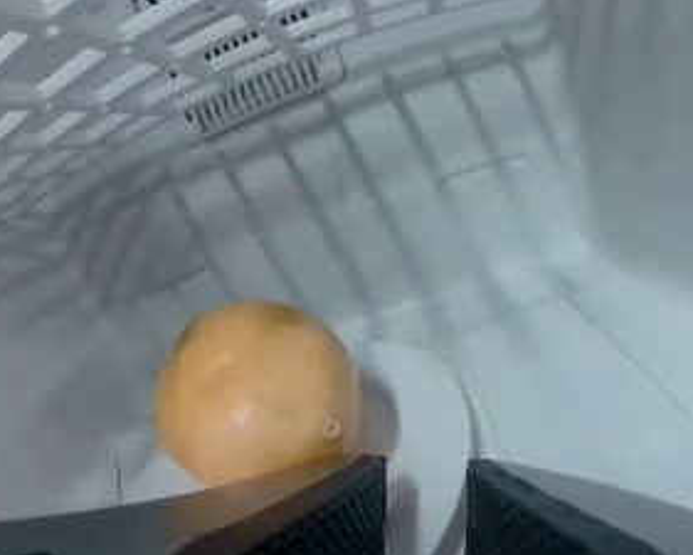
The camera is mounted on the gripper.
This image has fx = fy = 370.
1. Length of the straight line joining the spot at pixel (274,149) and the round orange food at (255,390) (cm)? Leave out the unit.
14.8
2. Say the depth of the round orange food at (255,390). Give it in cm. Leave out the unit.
12.0
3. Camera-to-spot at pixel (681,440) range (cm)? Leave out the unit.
8.2
